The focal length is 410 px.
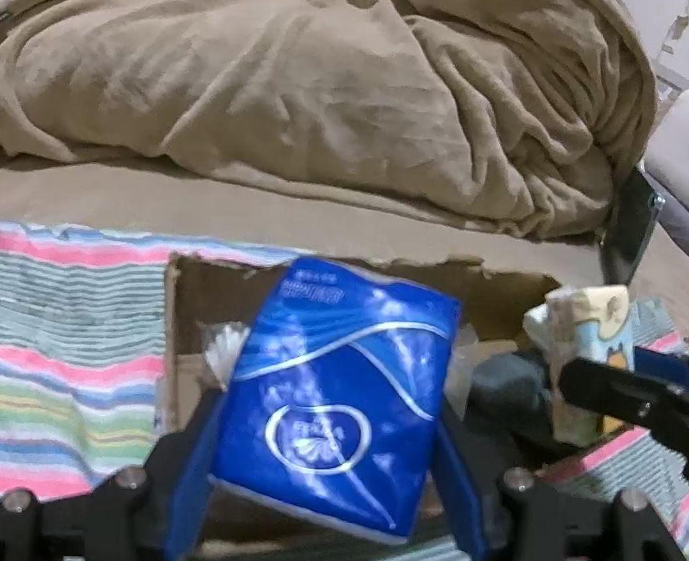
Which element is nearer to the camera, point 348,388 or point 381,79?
point 348,388

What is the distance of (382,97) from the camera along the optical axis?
393mm

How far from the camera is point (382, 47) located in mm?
399

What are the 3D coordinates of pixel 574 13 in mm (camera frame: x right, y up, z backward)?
(285, 327, -363)

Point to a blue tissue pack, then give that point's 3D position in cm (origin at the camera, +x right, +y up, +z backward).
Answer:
[338,414], at (-0.1, -3.3, -9.9)

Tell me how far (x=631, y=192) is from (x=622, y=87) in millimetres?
181

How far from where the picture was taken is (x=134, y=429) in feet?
0.566

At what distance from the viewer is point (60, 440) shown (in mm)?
146

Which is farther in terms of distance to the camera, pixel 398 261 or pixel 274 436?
pixel 398 261

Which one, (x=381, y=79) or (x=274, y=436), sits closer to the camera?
(x=274, y=436)

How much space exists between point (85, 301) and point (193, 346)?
3.48 inches

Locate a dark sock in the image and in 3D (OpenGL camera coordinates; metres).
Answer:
(505, 387), at (0.087, -0.056, -0.204)

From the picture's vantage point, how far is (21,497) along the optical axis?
0.057m

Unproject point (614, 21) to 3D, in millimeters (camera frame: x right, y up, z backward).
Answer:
(349, 332, -359)

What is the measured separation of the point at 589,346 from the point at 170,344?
16.1 centimetres

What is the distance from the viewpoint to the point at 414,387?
104 millimetres

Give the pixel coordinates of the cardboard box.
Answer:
[185,320]

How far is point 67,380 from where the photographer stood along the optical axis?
7.46 inches

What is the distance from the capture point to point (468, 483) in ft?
0.249

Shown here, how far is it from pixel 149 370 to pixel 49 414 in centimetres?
6.2
